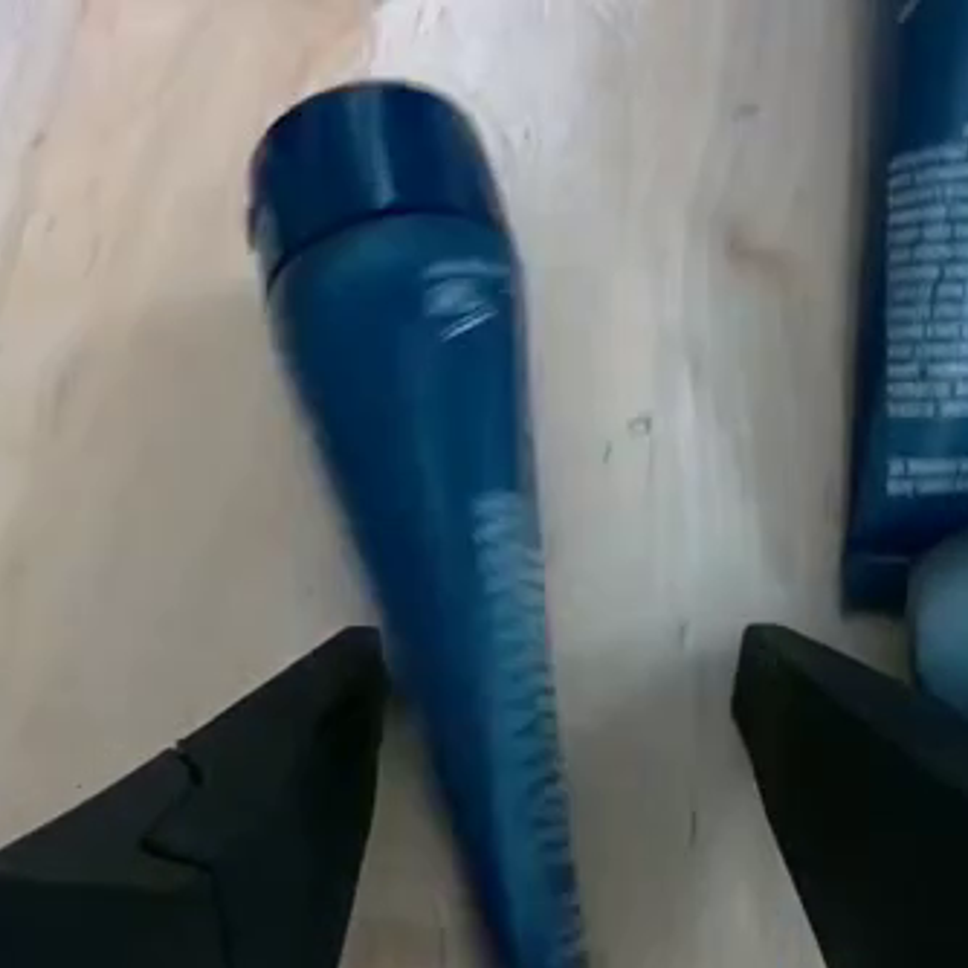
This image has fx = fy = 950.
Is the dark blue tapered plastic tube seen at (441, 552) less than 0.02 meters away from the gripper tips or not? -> No.
